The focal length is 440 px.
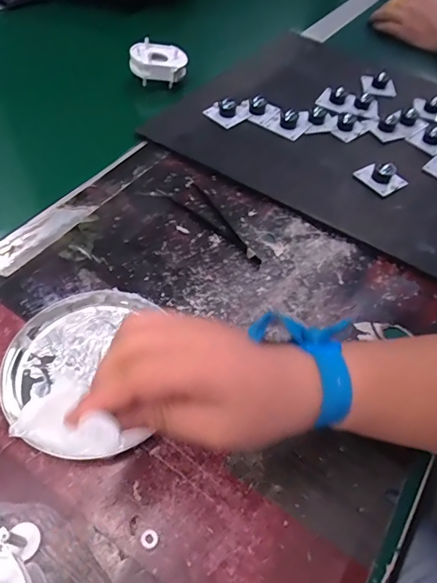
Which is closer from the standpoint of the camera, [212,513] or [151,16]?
[212,513]

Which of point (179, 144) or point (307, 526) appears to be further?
point (179, 144)

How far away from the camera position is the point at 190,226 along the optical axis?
1.376ft

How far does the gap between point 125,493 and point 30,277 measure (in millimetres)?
197

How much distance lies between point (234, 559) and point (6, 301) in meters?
0.255

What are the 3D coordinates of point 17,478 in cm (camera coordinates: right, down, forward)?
(-12.7, 11.8, 27.8)

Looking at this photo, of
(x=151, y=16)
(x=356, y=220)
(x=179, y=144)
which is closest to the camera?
(x=356, y=220)

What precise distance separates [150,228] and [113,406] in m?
0.247

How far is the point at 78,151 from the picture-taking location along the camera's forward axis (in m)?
0.868

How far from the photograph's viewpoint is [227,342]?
0.213 meters

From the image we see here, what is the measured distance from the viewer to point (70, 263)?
0.385 metres

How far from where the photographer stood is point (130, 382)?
202mm

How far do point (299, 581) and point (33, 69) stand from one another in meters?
0.842

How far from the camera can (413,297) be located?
387 millimetres

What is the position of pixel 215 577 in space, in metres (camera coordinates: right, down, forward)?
(-0.001, 0.167, 0.256)

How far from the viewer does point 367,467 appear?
299 mm

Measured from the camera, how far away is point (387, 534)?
0.900 feet

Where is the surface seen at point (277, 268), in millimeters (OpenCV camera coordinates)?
(53, -21, 398)

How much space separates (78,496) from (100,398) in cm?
11.4

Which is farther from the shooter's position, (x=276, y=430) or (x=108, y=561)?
(x=108, y=561)

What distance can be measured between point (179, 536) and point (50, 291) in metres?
0.213

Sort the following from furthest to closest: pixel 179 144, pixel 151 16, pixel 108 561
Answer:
1. pixel 151 16
2. pixel 179 144
3. pixel 108 561

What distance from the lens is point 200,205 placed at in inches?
17.33
